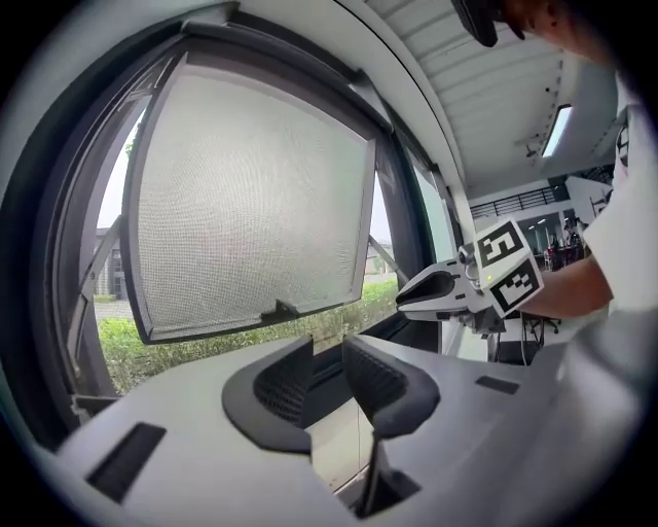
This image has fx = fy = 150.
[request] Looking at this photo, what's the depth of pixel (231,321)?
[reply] 0.399 m
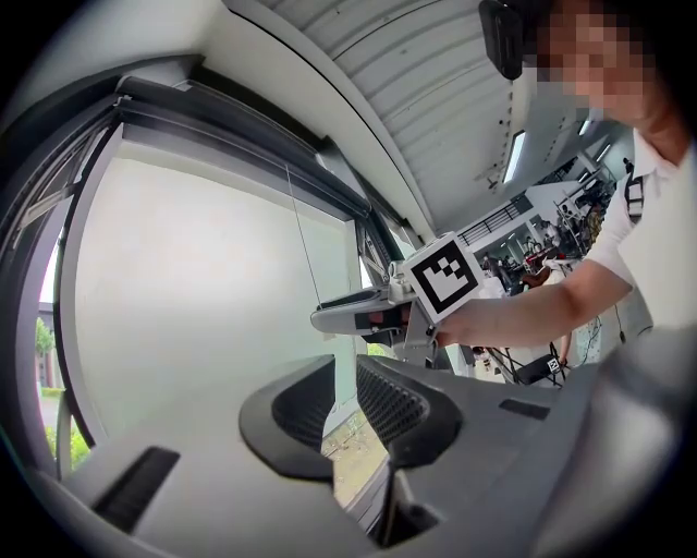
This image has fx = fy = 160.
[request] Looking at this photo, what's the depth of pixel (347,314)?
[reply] 0.182 m
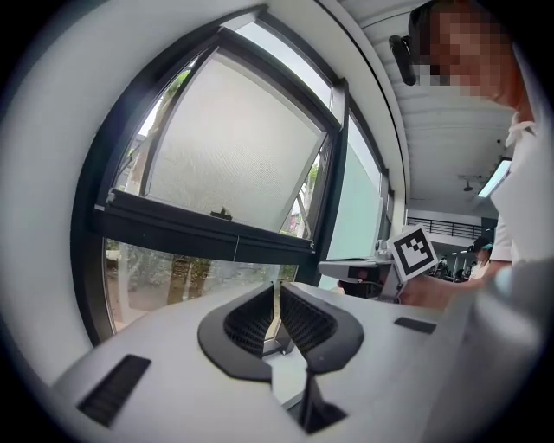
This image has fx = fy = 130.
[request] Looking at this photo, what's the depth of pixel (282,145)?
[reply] 0.697 m
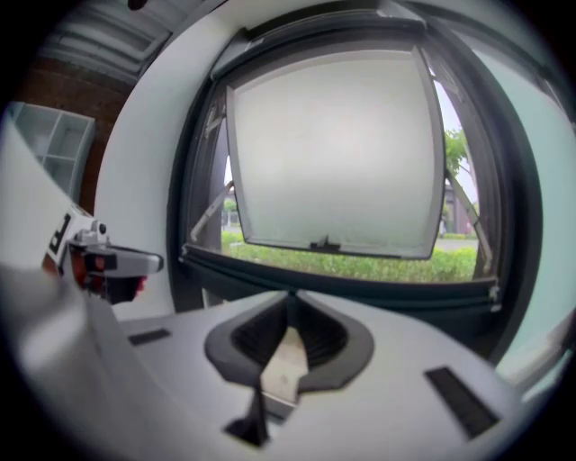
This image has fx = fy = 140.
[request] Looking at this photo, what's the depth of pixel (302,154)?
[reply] 0.460 m
